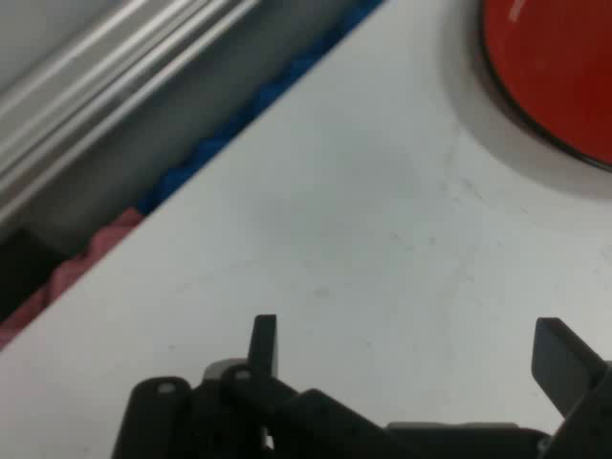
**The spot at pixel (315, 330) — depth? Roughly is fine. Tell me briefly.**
Measured from the camera, the spot at pixel (315, 330) is 38 centimeters away.

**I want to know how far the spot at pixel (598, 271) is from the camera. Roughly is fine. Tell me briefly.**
Seen from the camera, the spot at pixel (598, 271) lies at a depth of 39 centimeters.

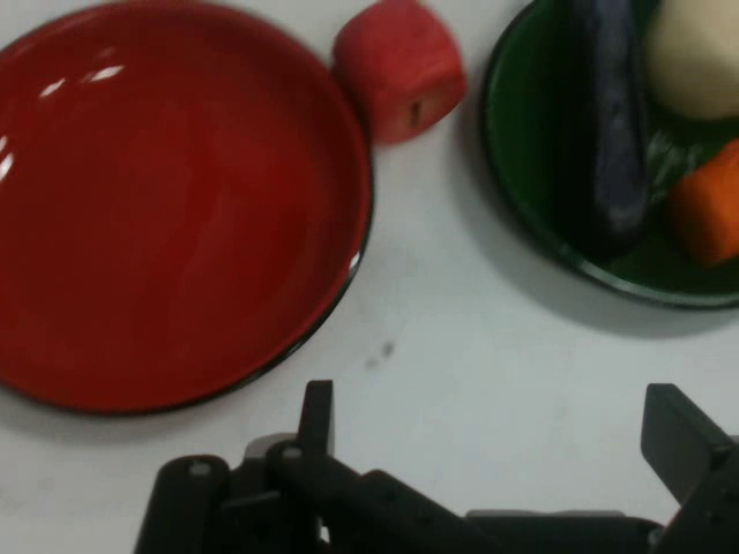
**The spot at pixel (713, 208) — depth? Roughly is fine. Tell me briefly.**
Measured from the camera, the spot at pixel (713, 208) is 36 centimeters away.

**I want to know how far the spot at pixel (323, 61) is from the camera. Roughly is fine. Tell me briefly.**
Seen from the camera, the spot at pixel (323, 61) lies at a depth of 40 centimeters.

